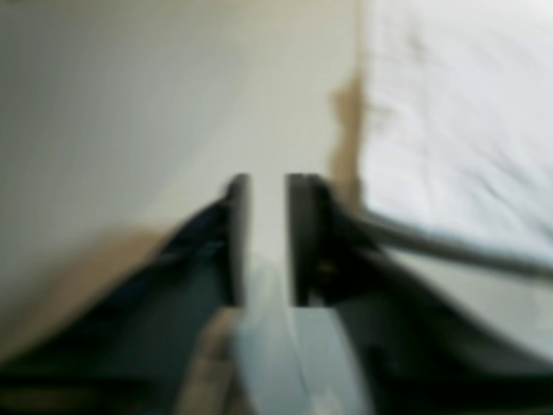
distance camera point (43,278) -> 5.6 in
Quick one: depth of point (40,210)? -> 6.6 in
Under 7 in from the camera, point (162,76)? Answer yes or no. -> No
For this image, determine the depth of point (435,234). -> 5.7 in
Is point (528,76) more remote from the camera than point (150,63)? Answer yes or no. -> No
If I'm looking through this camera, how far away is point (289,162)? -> 7.1 in
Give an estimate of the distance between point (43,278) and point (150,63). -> 7.5 in
